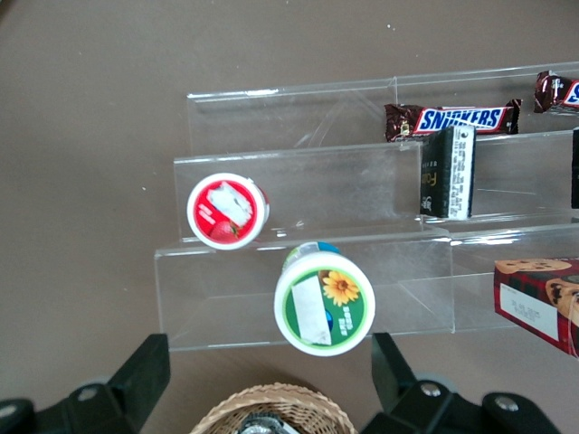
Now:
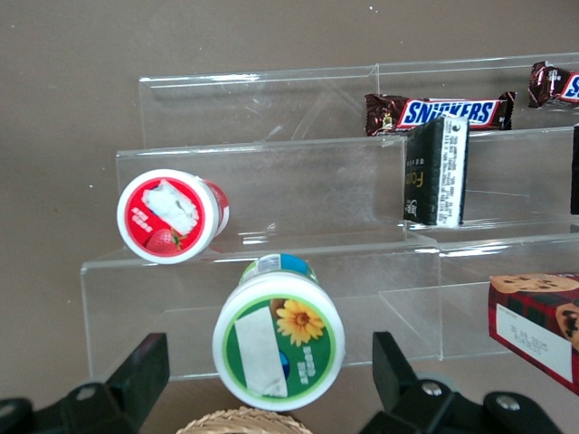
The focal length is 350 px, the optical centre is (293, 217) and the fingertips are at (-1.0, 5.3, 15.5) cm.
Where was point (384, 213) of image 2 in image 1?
[402, 209]
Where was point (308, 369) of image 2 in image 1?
[347, 324]
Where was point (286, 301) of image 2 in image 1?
[330, 272]
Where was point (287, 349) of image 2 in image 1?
[331, 308]
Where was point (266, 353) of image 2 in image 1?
[315, 312]
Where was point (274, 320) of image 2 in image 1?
[321, 286]
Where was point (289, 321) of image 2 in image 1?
[333, 287]
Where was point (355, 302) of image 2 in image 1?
[379, 283]
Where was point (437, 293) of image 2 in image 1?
[450, 279]
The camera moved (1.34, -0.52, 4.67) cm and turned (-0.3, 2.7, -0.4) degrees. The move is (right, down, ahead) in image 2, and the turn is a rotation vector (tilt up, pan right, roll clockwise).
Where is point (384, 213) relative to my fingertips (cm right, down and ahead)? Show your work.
In image 1: (402, 209)
Lens distortion: small
Corrected for the turn = (402, 209) rotated by (0.3, -2.7, 0.4) degrees = (384, 208)
Parallax in y = 208 - 213 = -5 px, too small to triangulate
Estimated depth ≈ 30.1 cm
Right of the camera = (x - centre x) * depth / focal length = (384 - 293) * 30.1 / 350 = 7.8 cm
Down from the camera = (y - centre y) * depth / focal length = (213 - 217) * 30.1 / 350 = -0.3 cm
From the fingertips = (right, down, depth) - fingertips = (7.8, -0.3, 30.1) - (-1.0, 5.3, 15.5) = (8.8, -5.6, 14.6) cm
If I closed now, would that point be between the fingertips? no
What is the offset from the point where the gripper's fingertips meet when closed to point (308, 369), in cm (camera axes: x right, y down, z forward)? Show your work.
In image 1: (347, 324)
Lens distortion: small
Corrected for the turn = (347, 324) rotated by (0.3, -2.7, 0.4) degrees = (329, 322)
Parallax in y = 322 - 369 = -47 px
Pixels from centre = 322 - 217 = 105 px
Depth = (focal length * move down - pixels from centre * move ahead) / parallax = (350 * (-0.52) - 105 * 4.67) / (-47) = (-182 - 490.35) / (-47) = -672.35 / (-47) = 14.3 cm
Right of the camera = (x - centre x) * depth / focal length = (308 - 293) * 14.3 / 350 = 0.6 cm
Down from the camera = (y - centre y) * depth / focal length = (369 - 217) * 14.3 / 350 = 6.2 cm
From the fingertips = (right, down, depth) - fingertips = (0.6, 6.2, 14.3) - (-1.0, 5.3, 15.5) = (1.6, 0.9, -1.2) cm
If I closed now, would that point be between the fingertips? yes
